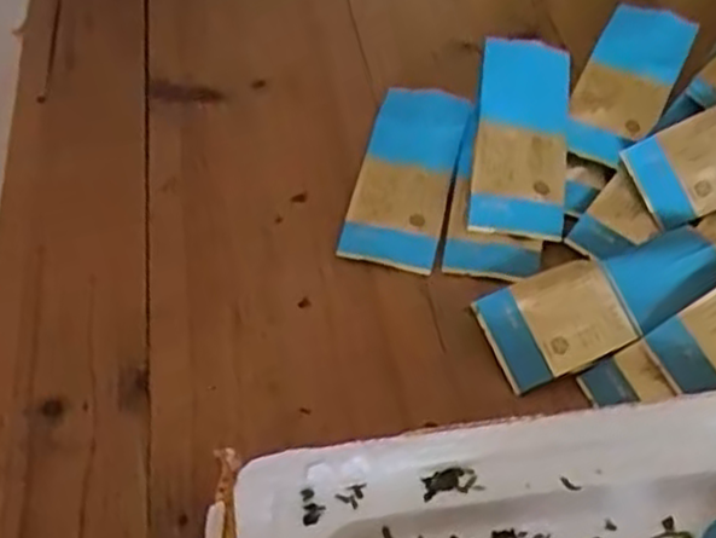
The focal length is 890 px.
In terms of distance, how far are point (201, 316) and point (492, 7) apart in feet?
1.269

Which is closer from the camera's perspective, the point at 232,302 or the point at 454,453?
the point at 454,453

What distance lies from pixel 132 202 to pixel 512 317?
26.3 centimetres

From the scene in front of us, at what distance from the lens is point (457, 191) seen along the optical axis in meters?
0.524

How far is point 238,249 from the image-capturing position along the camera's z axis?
502 millimetres

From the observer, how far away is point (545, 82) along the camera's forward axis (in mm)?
548

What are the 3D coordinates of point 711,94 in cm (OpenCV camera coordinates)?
(21.4, -10.5, 53.2)

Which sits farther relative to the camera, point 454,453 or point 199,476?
point 199,476

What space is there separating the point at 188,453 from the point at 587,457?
7.22 inches

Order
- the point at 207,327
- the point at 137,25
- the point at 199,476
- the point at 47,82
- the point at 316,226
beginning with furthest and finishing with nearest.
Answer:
the point at 137,25, the point at 47,82, the point at 316,226, the point at 207,327, the point at 199,476

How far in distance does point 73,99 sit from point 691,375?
42.5 cm

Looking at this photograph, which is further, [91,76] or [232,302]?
[91,76]

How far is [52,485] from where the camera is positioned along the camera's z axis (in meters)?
0.414

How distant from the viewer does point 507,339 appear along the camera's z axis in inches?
17.94

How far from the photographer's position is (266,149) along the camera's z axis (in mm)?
561

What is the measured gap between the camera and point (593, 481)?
367 mm

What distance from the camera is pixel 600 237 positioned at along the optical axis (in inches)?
19.85

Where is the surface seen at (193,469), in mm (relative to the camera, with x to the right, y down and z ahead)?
(-76, 93, 417)

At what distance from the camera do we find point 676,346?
0.425 metres

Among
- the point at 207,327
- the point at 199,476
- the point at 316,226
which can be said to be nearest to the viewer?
the point at 199,476

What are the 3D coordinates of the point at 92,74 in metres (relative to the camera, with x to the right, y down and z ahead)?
(-0.176, -0.129, 0.610)

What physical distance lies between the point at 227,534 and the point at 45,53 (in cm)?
38.9

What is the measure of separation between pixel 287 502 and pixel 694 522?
0.573 feet
